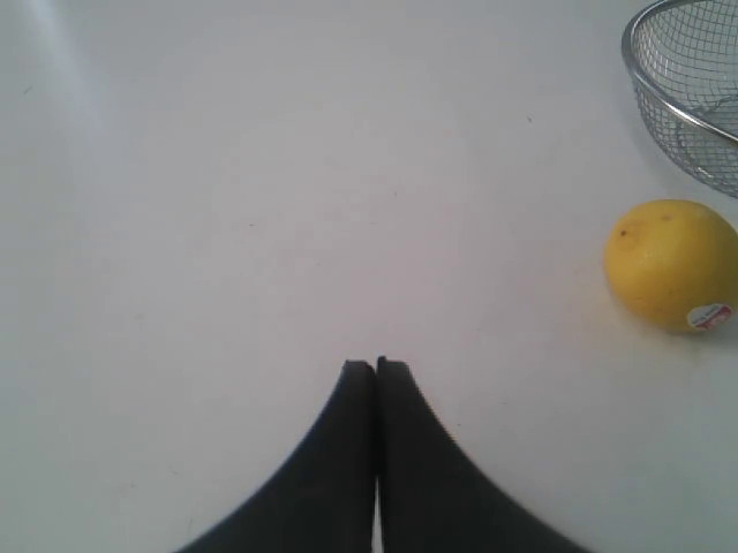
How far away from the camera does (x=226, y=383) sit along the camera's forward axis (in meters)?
0.249

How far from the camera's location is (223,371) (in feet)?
0.832

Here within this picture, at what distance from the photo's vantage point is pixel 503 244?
0.309m

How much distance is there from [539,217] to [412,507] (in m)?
0.277

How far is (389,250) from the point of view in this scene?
0.306m

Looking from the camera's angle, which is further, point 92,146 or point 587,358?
point 92,146

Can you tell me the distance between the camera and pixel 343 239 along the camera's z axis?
0.313 metres

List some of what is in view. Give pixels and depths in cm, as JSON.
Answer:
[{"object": "lemon", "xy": [672, 263], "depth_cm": 23.0}]

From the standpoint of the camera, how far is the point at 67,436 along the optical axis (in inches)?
9.15

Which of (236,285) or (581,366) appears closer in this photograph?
(581,366)

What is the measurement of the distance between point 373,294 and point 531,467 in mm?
107

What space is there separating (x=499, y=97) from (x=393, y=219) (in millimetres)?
155

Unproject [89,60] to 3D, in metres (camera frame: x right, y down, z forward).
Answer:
(-0.223, -0.153, 0.461)

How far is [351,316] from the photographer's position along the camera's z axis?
0.274m

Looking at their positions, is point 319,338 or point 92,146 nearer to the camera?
point 319,338

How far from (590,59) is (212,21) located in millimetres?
327

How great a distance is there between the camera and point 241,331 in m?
0.269

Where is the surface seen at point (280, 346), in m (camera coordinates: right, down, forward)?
(-0.040, 0.044, 0.263)
